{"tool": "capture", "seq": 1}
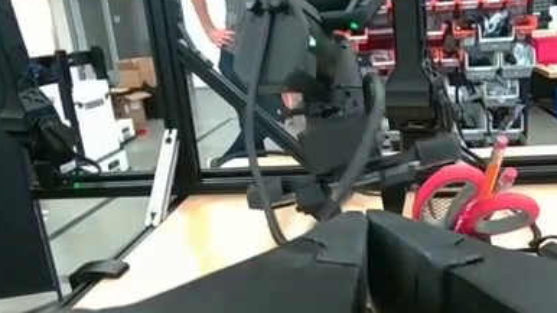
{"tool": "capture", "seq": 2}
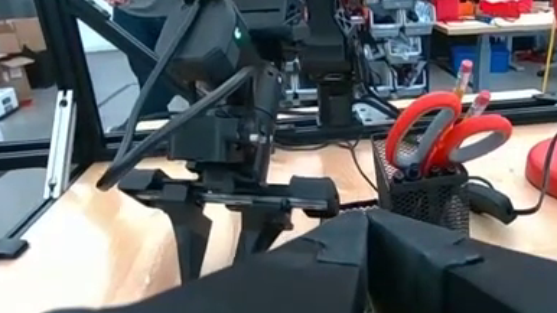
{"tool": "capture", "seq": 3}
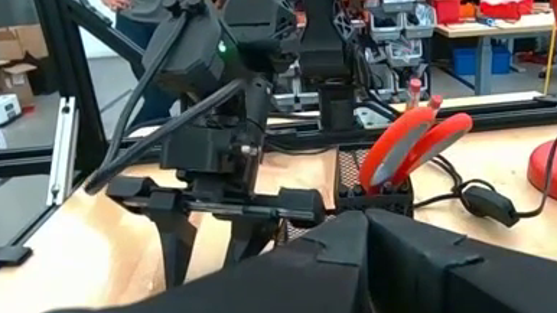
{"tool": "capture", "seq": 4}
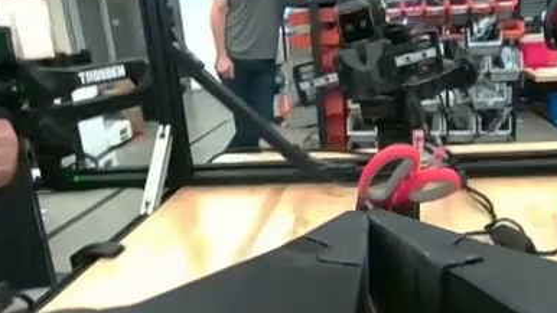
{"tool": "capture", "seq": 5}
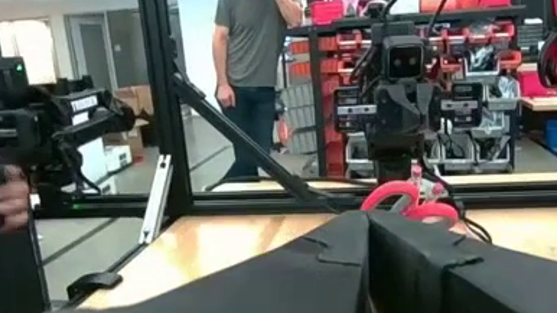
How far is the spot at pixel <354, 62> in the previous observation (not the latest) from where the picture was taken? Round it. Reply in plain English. It's about 21in away.
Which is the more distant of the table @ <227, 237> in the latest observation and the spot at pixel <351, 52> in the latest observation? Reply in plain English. It's the spot at pixel <351, 52> in the latest observation.
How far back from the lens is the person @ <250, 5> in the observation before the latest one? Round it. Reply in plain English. The person @ <250, 5> in the observation before the latest one sits about 95in away.
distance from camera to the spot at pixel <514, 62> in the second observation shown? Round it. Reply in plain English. Roughly 140in from the viewpoint.
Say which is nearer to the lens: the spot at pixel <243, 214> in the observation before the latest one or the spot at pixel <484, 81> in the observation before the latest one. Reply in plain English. Going with the spot at pixel <243, 214> in the observation before the latest one.
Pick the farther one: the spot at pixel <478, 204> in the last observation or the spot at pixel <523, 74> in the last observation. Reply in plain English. It's the spot at pixel <523, 74> in the last observation.
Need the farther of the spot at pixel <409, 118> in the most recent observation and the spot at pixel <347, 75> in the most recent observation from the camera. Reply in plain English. Looks like the spot at pixel <347, 75> in the most recent observation.
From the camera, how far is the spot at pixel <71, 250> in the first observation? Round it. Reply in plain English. It's about 99in away.
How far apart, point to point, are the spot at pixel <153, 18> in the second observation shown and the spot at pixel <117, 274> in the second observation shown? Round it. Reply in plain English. 87in or so.
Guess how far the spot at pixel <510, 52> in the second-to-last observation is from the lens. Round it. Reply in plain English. It's about 80in away.
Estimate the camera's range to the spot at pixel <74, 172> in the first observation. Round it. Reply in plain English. It's 32in away.
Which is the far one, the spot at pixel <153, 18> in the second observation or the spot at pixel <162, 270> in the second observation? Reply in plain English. I think the spot at pixel <153, 18> in the second observation.
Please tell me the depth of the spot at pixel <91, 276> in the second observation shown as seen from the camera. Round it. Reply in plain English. The spot at pixel <91, 276> in the second observation shown sits about 17in away.
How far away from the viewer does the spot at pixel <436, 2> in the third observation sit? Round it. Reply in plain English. 87in from the camera.
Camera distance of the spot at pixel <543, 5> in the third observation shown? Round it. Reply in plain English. It's about 91in away.
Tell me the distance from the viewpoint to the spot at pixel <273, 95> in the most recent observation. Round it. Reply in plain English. I'd estimate 104in.
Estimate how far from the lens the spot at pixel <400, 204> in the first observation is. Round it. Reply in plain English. About 15in from the camera.
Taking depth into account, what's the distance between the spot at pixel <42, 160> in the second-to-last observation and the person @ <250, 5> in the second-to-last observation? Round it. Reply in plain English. About 70in, straight-line.
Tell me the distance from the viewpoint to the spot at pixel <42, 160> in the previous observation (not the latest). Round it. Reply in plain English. Estimated at 33in.
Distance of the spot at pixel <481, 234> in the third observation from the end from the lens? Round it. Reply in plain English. The depth is 16in.
